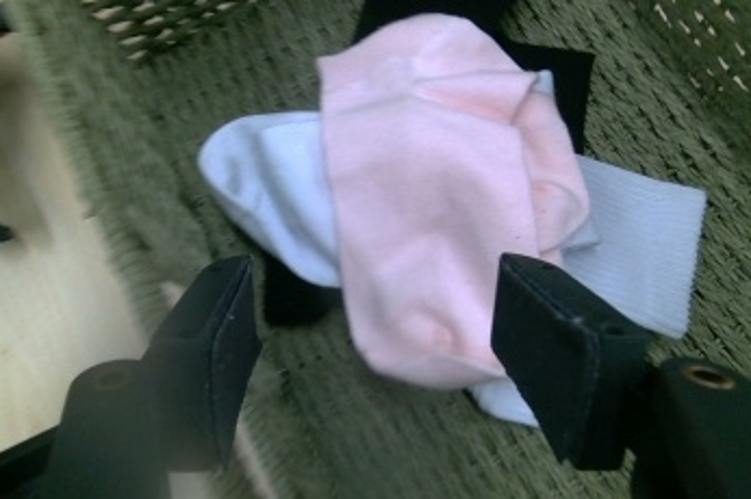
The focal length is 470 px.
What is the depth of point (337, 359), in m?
0.22
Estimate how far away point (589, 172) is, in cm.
21.5
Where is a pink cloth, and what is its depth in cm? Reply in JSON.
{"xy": [454, 172], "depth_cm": 18.4}
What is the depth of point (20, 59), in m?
0.28
